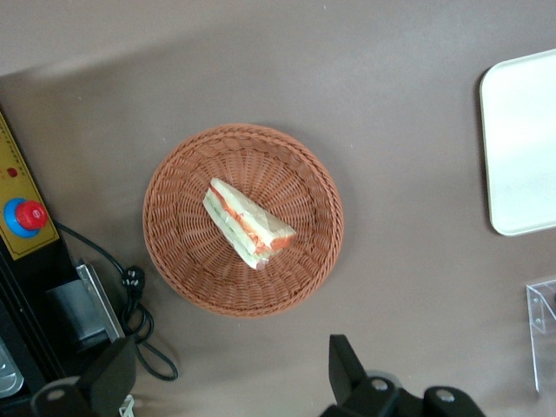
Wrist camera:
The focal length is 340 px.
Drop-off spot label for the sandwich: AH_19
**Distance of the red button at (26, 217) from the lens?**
About 46 centimetres.

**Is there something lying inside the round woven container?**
Yes, there is something lying inside it.

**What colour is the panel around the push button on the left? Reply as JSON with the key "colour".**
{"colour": "yellow"}

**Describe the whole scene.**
A round wicker basket holding a wedge-shaped sandwich sits on a plain grey surface. On the left is a dark machine with a yellow panel, a red button and a coiled black cable, and on the right are a pale flat tray and a clear plastic piece. Dark gripper parts show along the bottom edge.

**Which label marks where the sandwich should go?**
AH_19

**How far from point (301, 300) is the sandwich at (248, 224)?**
About 15 centimetres.

